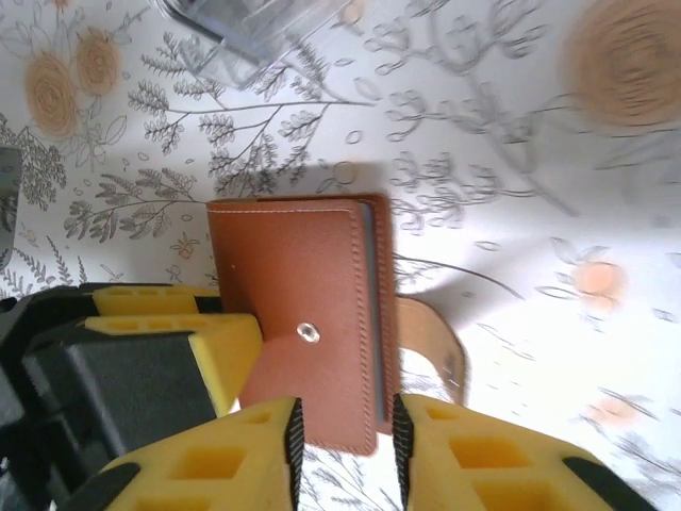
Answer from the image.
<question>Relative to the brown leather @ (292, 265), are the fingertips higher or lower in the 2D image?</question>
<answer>lower</answer>
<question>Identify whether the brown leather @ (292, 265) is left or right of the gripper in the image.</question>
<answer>left</answer>
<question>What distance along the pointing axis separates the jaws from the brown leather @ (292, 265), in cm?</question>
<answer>~7.4 cm</answer>
